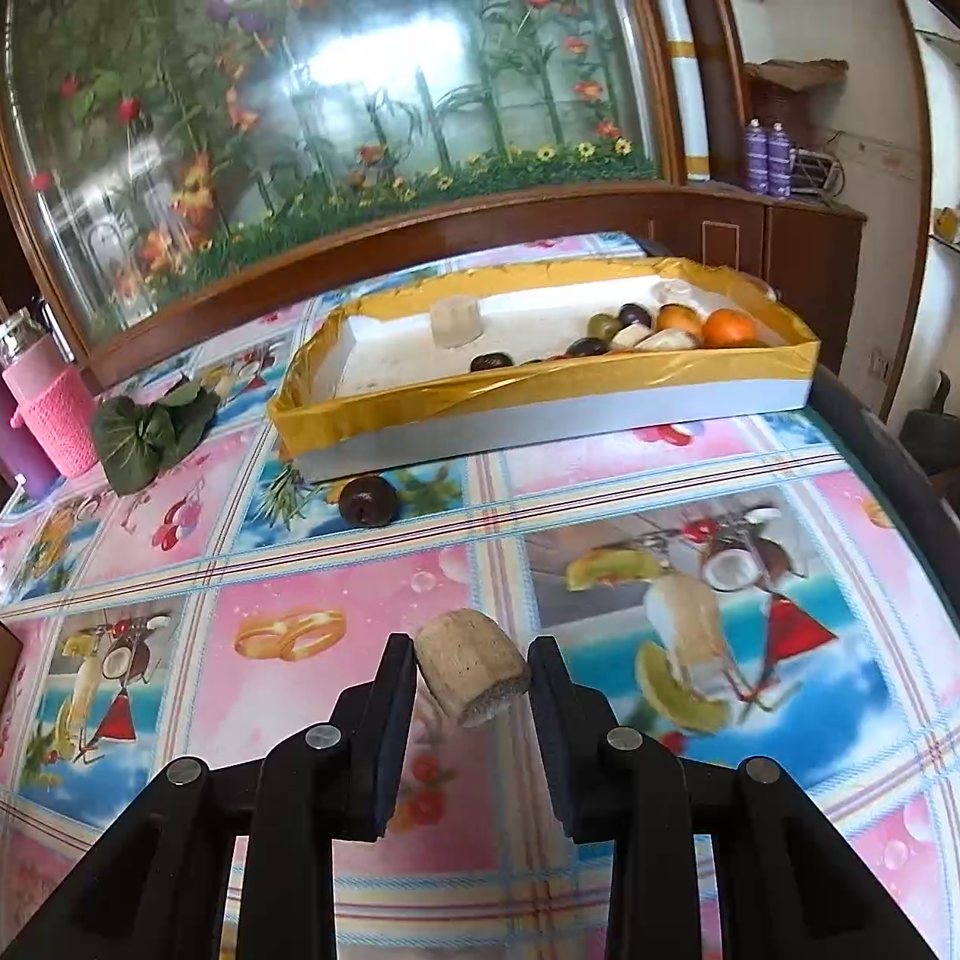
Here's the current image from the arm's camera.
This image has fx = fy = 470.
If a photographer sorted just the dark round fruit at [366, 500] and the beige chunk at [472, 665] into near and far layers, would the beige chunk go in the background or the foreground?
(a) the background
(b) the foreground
(b) the foreground

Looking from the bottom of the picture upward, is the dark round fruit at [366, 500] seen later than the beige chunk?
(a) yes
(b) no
(a) yes

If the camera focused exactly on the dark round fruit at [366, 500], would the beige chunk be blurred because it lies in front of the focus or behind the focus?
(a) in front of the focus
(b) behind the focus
(a) in front of the focus

